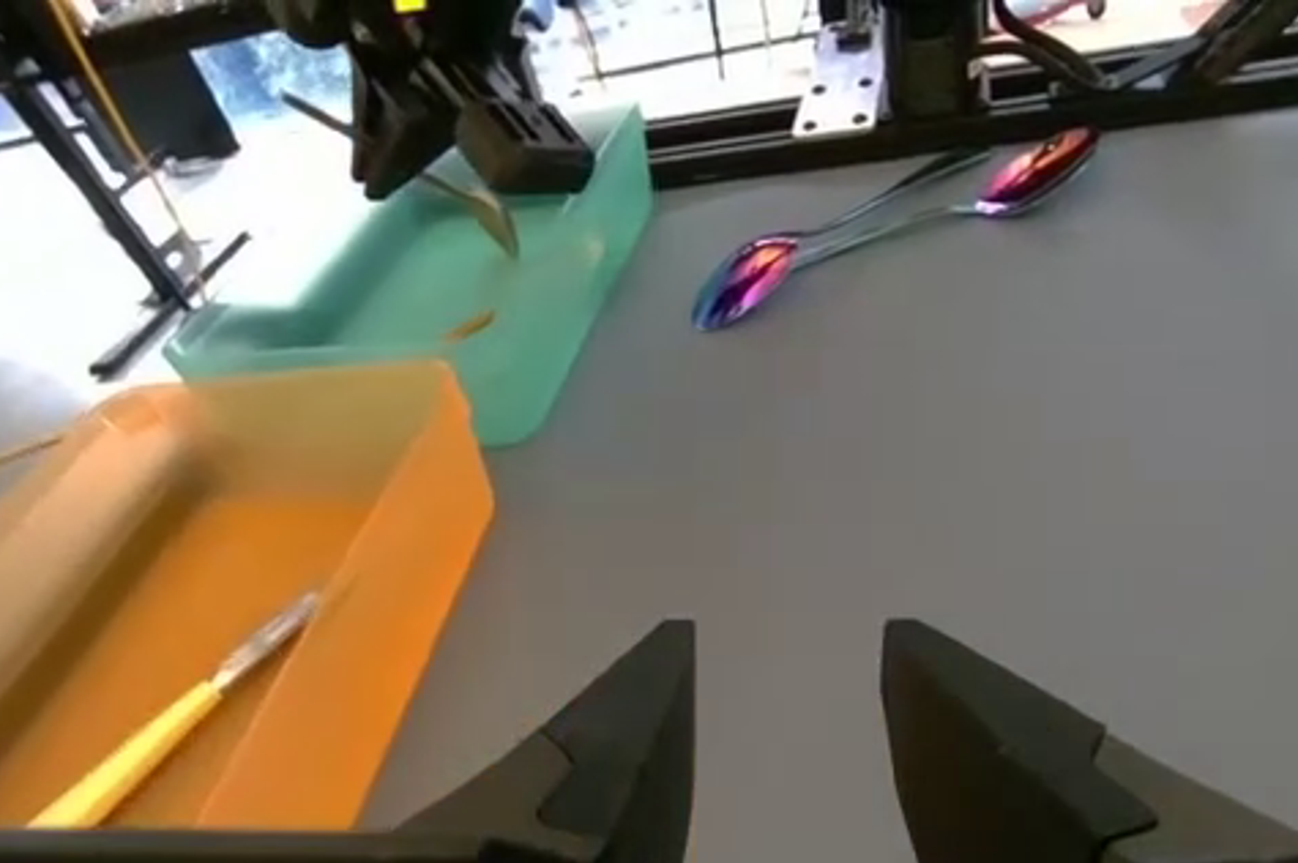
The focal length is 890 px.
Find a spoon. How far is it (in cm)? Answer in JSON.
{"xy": [780, 255], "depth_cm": 44.9}
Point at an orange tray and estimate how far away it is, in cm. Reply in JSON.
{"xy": [233, 492], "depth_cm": 42.4}
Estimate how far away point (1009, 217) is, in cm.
44.9
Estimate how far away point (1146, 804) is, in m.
0.06
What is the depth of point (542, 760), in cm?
6.8
